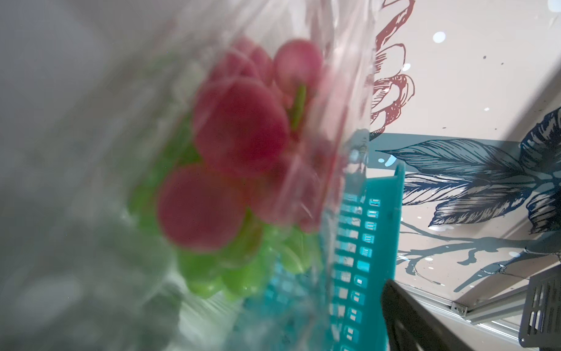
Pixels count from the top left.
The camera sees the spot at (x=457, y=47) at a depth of 8in.
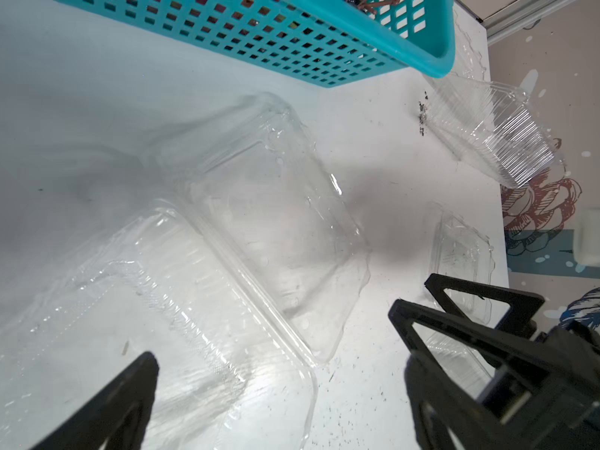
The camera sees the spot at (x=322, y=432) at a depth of 10in.
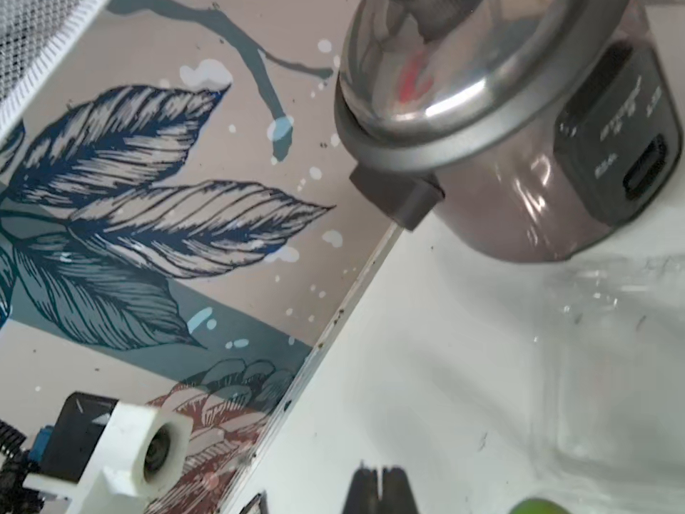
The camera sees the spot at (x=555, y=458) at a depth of 12in.
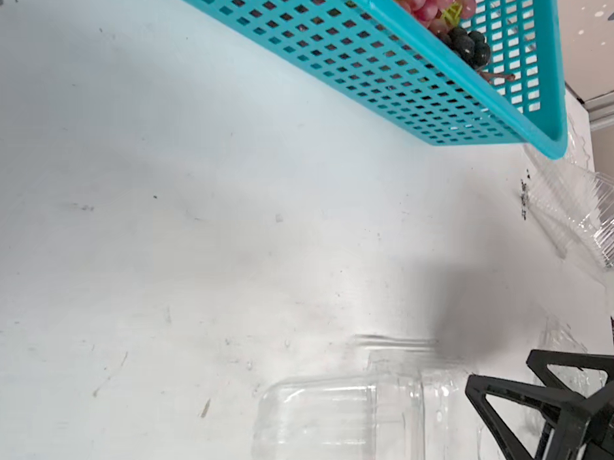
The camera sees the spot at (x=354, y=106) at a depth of 13in.
